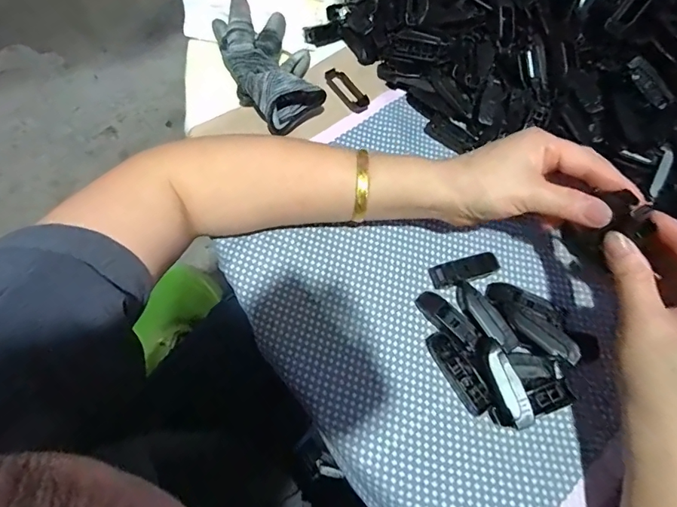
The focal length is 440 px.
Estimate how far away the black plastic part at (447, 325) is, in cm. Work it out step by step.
Endpoints: (418, 296), (477, 344)
Real span: about 5.6 cm
Span in the image = sqrt((477 - 418)^2 + (344 - 296)^2) = 76 px
Distance = focal length * real span / span in the image = 440 * 5.6 / 76 = 32.4 cm
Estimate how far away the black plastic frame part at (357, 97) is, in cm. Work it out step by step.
Endpoints: (326, 71), (365, 110)
Real span: about 5.3 cm
Span in the image = sqrt((365 - 326)^2 + (110 - 71)^2) = 55 px
Distance = focal length * real span / span in the image = 440 * 5.3 / 55 = 42.4 cm
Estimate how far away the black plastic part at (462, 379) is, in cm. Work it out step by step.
Endpoints: (435, 332), (487, 412)
Real span: about 6.7 cm
Span in the image = sqrt((487 - 435)^2 + (412 - 332)^2) = 95 px
Distance = focal length * real span / span in the image = 440 * 6.7 / 95 = 31.0 cm
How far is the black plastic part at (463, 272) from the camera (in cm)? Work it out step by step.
Endpoints: (430, 279), (497, 260)
Real span: about 5.4 cm
Span in the image = sqrt((497 - 430)^2 + (279 - 260)^2) = 70 px
Distance = focal length * real span / span in the image = 440 * 5.4 / 70 = 33.9 cm
